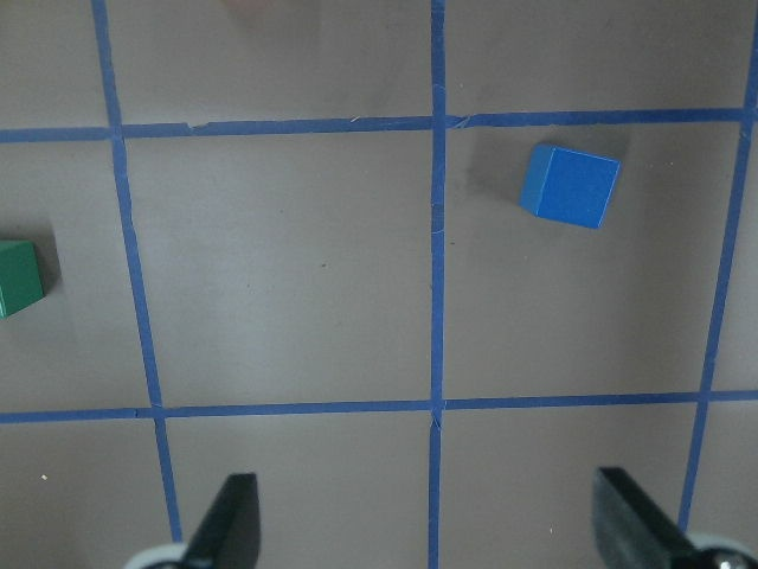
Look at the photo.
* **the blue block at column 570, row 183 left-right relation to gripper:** right
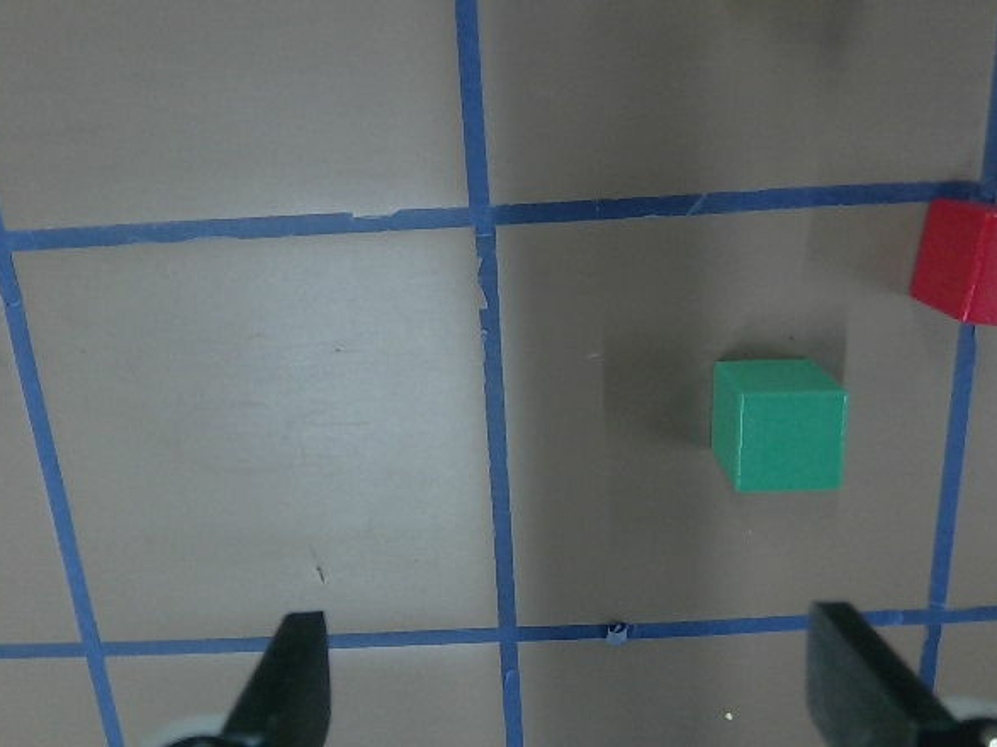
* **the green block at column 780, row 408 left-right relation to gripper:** right
